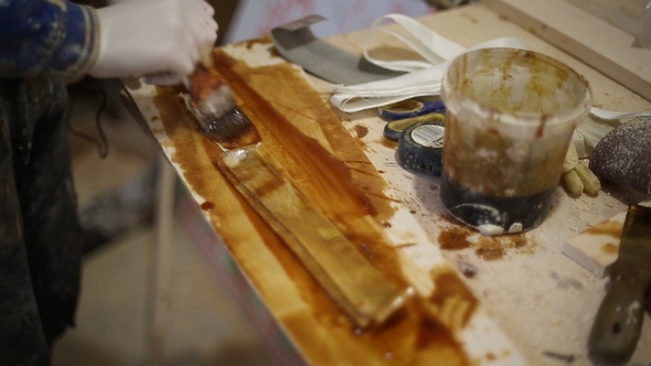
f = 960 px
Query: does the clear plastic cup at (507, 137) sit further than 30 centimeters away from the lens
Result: yes
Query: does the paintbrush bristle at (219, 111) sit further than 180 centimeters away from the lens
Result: no
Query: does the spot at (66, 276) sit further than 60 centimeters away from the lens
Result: yes
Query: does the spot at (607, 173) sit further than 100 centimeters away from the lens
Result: no
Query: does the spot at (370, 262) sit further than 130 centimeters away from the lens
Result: no
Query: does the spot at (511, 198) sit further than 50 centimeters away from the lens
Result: yes
